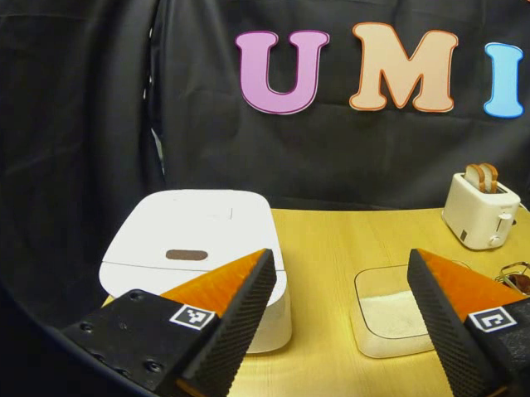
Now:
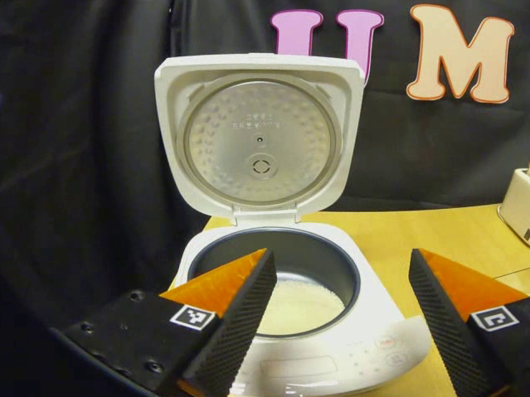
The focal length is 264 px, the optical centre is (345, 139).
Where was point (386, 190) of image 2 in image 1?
[338, 193]
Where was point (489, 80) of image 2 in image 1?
[432, 91]
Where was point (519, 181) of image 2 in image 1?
[457, 184]
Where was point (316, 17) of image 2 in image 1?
[272, 38]
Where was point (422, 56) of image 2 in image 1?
[364, 71]
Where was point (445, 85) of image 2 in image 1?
[387, 97]
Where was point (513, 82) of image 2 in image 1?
[459, 91]
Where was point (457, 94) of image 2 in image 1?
[399, 104]
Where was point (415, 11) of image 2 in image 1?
[358, 29]
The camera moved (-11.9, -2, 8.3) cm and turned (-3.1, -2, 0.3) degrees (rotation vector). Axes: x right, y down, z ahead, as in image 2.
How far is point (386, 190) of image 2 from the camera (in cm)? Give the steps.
Match in image 1: (338, 193)
Lens distortion: too large to triangulate
Estimated depth ≈ 76.7 cm
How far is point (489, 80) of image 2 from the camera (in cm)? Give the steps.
Match in image 1: (432, 91)
Lens distortion: too large to triangulate
Estimated depth ≈ 64.5 cm
